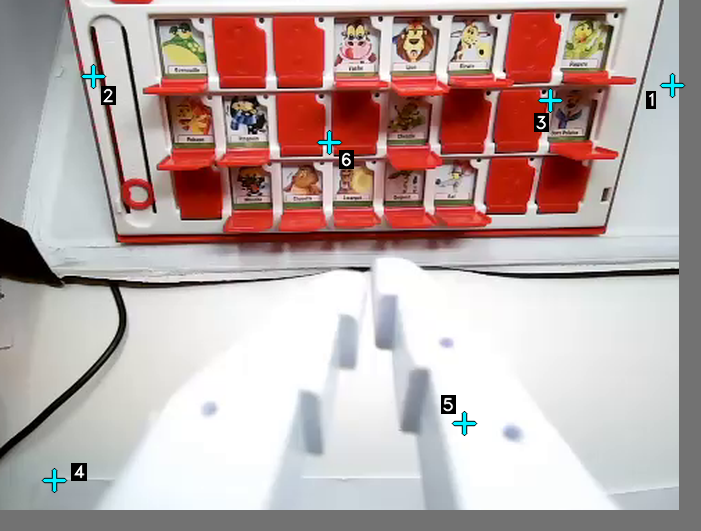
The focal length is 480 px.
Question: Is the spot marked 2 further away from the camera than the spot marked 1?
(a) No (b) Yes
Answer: a

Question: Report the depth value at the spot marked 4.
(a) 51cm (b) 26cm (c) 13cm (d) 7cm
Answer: b

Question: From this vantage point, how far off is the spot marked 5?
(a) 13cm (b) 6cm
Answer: b

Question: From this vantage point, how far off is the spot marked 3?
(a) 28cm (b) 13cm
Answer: a

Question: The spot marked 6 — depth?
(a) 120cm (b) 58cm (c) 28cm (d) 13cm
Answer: c

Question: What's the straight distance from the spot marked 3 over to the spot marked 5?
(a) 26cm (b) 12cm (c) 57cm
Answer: a

